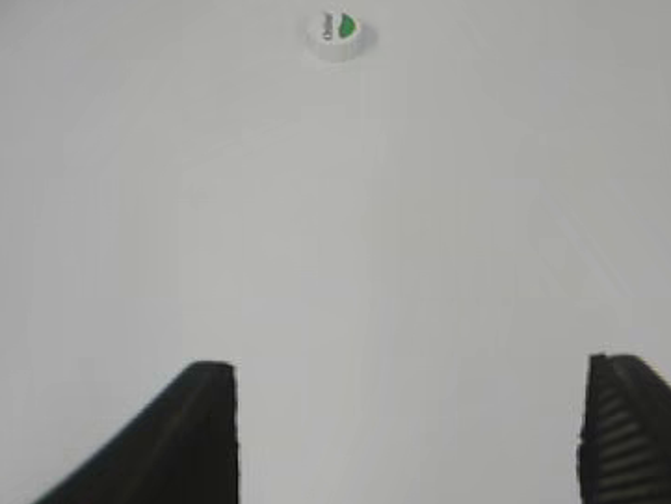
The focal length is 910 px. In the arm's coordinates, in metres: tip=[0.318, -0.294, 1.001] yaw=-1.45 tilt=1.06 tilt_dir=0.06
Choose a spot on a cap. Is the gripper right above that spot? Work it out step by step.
Cap: at (339, 38)
Spot straight below the gripper: below the image
Offset right in the image ~ -0.011 m
Offset up in the image ~ 0.336 m
Image right, in the arm's axes = (cos(yaw), sin(yaw)) = (cos(-1.45), sin(-1.45)) = (0.121, -0.993)
Image up, in the arm's axes = (-sin(yaw), cos(yaw)) = (0.993, 0.121)
Move = offset right * image right + offset up * image up = -0.011 * (0.121, -0.993) + 0.336 * (0.993, 0.121) = (0.332, 0.052) m
Target = tip + move = (0.318, -0.294) + (0.332, 0.052) = (0.650, -0.242) m
Length of the move = sqrt(0.332**2 + 0.052**2) = 0.336 m
Lined up (within 0.02 m)? 0.336 >= 0.02, so no
